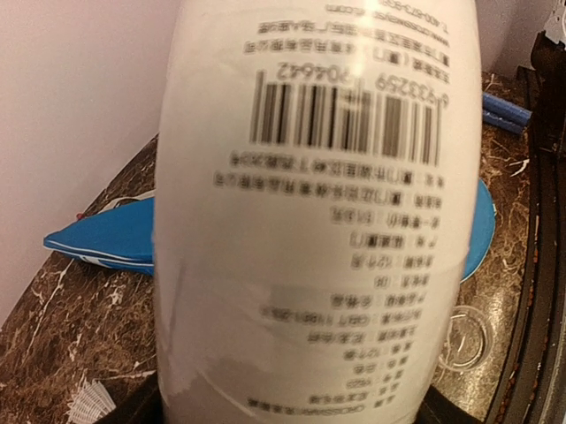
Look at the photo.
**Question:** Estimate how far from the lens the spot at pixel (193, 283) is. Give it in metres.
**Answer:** 0.054 meters

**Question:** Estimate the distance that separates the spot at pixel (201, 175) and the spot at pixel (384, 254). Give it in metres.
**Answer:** 0.034 meters

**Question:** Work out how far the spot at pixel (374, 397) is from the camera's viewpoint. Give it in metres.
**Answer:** 0.051 meters

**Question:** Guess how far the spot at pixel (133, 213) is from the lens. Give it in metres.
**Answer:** 0.424 meters

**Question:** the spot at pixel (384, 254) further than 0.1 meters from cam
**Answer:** no

